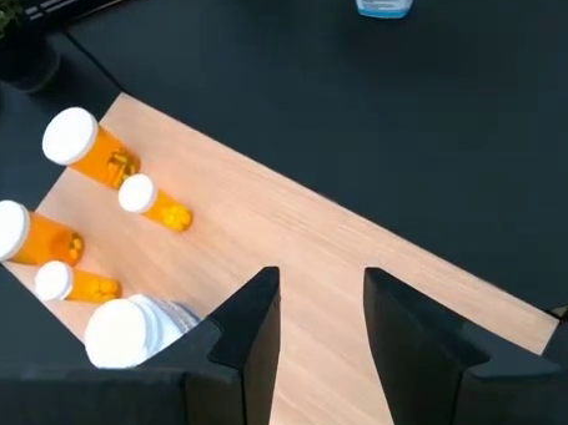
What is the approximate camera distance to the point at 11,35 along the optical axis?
0.432 metres

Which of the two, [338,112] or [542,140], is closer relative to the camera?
[542,140]

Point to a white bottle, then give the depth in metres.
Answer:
(124, 332), 0.217 metres

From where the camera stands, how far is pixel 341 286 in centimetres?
27.5

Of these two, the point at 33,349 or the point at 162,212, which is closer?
the point at 162,212

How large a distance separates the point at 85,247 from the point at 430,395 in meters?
0.343

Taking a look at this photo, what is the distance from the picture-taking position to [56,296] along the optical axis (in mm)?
266

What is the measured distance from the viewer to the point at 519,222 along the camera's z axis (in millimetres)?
293

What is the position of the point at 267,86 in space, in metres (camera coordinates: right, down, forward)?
(-0.016, -0.126, 0.407)

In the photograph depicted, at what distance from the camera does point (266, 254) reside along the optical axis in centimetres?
29.8

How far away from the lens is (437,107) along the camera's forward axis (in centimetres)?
34.2

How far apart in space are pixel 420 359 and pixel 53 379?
5.7 centimetres

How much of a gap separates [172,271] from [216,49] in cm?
26.0

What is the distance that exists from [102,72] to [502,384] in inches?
20.98

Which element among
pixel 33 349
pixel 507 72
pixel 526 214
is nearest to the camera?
pixel 526 214

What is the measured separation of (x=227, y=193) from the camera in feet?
1.064

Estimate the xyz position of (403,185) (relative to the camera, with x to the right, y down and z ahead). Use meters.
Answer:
(0.097, -0.022, 0.329)

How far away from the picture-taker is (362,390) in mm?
249
